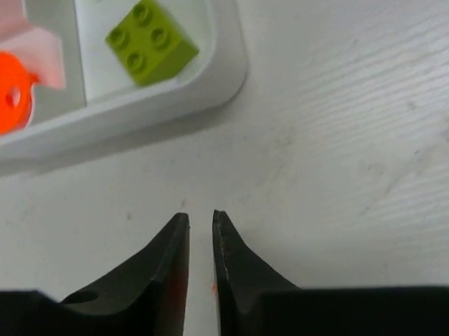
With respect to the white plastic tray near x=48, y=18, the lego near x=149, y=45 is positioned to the right in the frame.
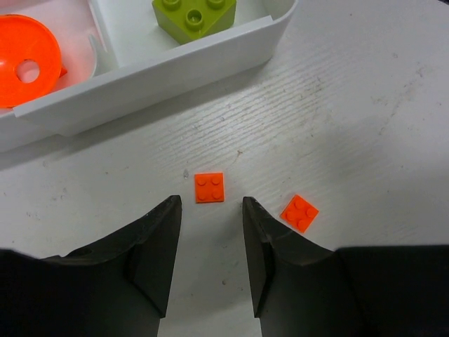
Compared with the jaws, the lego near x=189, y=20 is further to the left in the image.
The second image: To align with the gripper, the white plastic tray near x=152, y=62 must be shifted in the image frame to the right.
